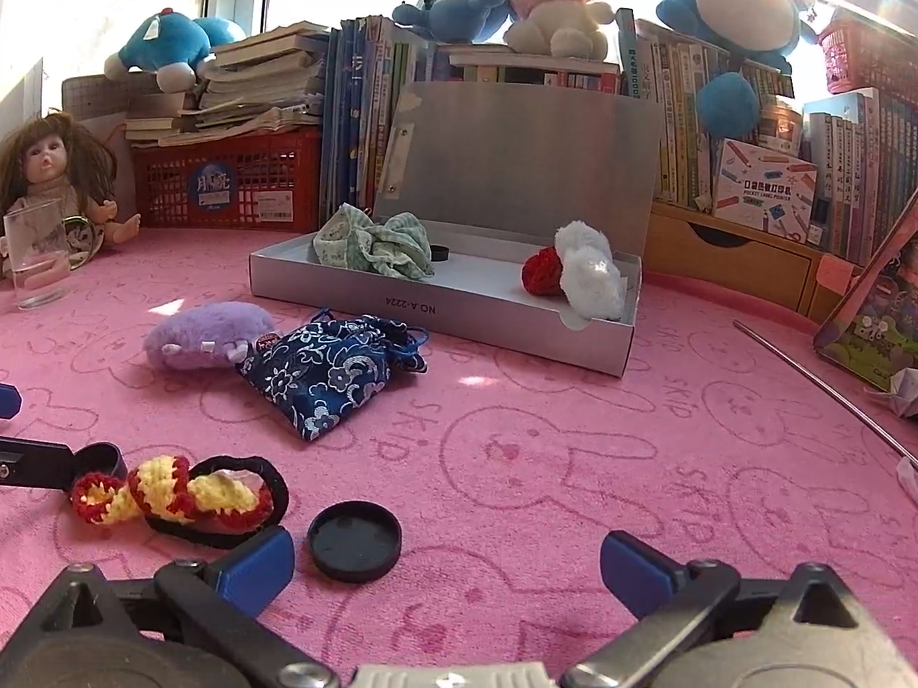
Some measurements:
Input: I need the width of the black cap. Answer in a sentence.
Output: The real-world width of the black cap is close to 0.035 metres.
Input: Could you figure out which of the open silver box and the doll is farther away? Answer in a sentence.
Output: As for the open silver box and the doll, the farther away is the doll.
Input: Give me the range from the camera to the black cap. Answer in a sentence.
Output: The z-distance from the camera to the black cap is 0.173 metres.
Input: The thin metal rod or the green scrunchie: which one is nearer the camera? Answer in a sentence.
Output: Comparing the thin metal rod and the green scrunchie, the smaller distance from the camera belongs to the thin metal rod.
